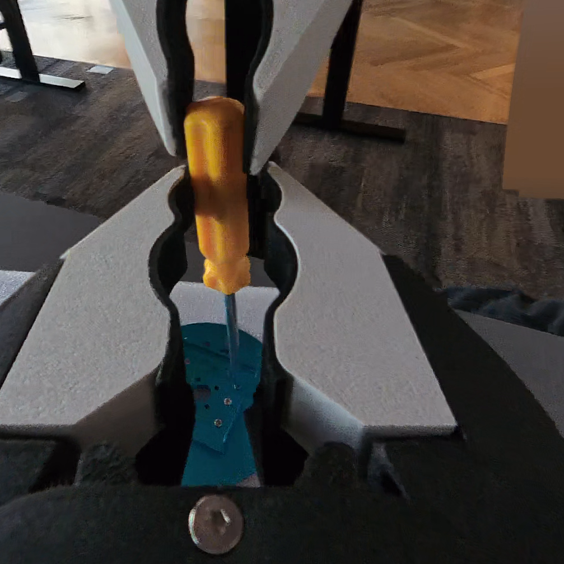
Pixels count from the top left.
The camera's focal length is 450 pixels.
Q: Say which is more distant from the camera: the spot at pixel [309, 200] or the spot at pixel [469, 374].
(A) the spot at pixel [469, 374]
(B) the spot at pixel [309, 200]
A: (B)
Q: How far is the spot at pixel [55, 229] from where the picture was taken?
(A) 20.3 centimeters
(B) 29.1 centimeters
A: (B)
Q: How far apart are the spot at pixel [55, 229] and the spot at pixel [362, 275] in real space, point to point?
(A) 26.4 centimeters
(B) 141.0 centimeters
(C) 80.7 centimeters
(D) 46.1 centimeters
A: (A)
